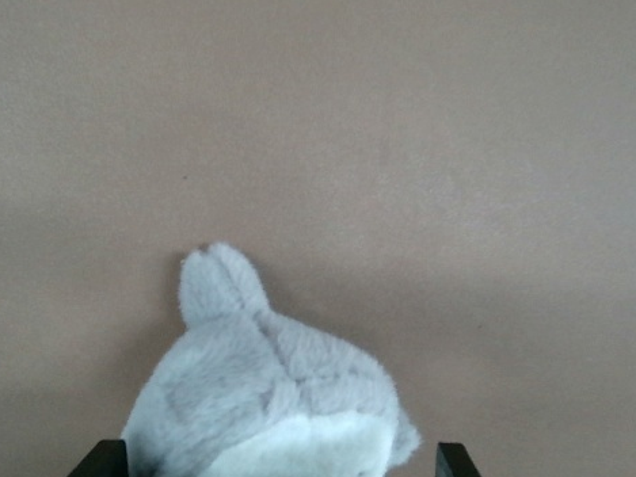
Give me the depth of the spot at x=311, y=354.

6.1 inches

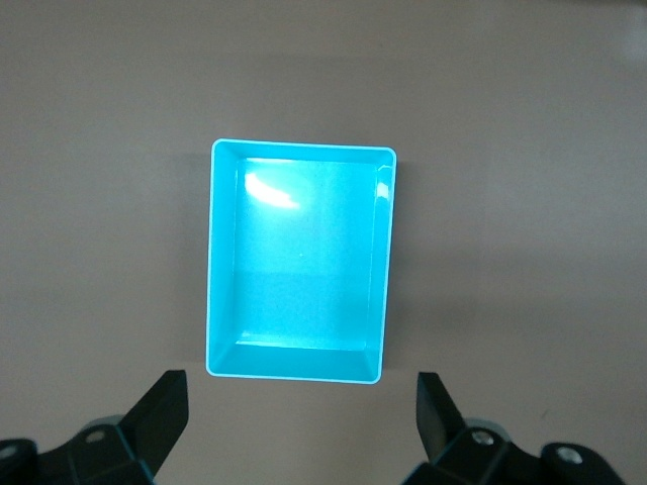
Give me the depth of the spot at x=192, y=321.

24.9 inches

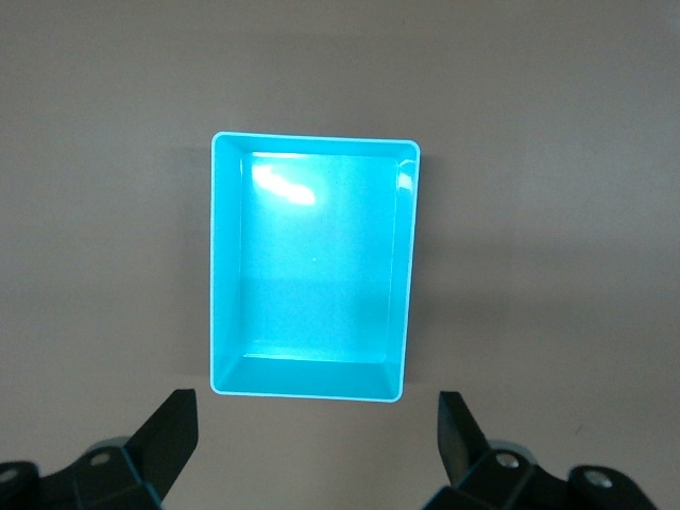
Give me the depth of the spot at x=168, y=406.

5.4 inches

